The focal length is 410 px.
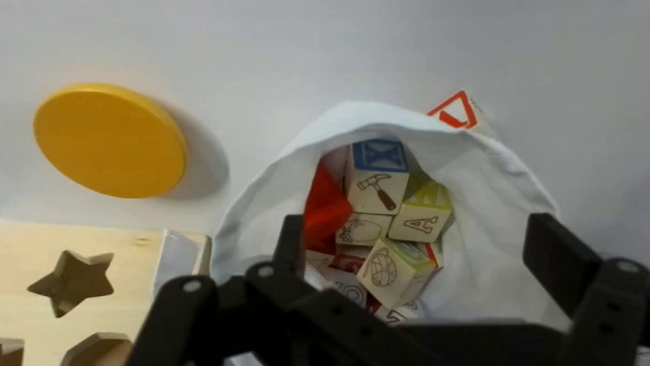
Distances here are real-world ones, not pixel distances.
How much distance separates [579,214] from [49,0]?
0.325 m

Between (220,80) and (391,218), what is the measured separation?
11.8cm

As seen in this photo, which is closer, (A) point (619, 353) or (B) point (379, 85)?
(A) point (619, 353)

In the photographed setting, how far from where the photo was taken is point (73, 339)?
236 millimetres

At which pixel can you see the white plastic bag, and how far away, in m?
(483, 221), 0.208 m

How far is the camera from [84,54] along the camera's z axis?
20.0cm

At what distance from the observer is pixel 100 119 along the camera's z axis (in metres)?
0.202

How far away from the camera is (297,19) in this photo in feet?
0.607

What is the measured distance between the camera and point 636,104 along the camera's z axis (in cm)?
21.4

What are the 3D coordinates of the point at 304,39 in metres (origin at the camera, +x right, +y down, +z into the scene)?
(-0.009, -0.067, 0.192)

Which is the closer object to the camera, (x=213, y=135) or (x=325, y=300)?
(x=325, y=300)

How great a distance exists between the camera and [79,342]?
23.5 cm

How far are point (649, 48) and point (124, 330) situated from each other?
0.312m

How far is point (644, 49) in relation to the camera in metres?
0.192

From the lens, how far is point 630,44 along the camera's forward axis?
7.49 inches

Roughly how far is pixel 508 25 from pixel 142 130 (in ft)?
0.592

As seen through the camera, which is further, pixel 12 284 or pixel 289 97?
pixel 12 284

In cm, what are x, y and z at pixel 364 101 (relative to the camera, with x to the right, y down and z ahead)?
(2.1, -4.3, 21.5)
